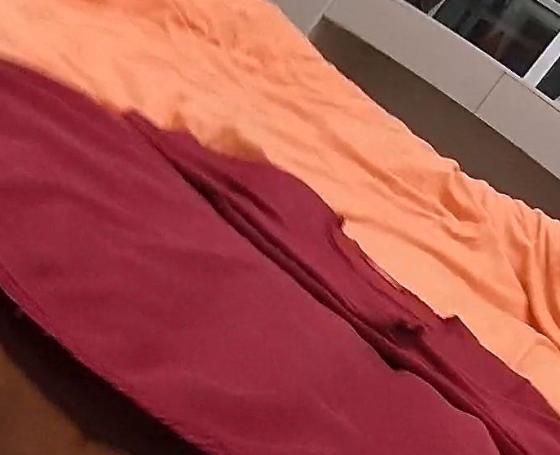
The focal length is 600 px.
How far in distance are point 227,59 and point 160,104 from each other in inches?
25.11

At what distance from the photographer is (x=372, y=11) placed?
7.118 ft

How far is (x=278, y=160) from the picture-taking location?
2.810ft

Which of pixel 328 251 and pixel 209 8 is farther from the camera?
pixel 209 8

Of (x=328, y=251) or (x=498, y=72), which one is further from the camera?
(x=498, y=72)

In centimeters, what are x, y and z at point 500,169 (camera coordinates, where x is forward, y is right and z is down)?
(209.7, 78.1, -23.3)

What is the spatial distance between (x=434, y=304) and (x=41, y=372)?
56.5 centimetres

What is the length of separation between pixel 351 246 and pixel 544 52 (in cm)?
233.2

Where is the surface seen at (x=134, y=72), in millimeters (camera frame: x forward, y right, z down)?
(810, -204, -220)

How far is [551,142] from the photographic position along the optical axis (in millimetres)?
1890

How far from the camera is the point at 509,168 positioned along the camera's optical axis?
2.074 metres

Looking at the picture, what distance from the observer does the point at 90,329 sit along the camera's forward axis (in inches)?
7.55

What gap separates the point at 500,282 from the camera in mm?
992

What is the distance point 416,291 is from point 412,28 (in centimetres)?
165.3

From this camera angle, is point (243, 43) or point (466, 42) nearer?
point (243, 43)

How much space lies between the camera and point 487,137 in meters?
2.106

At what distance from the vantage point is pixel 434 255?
0.901 m

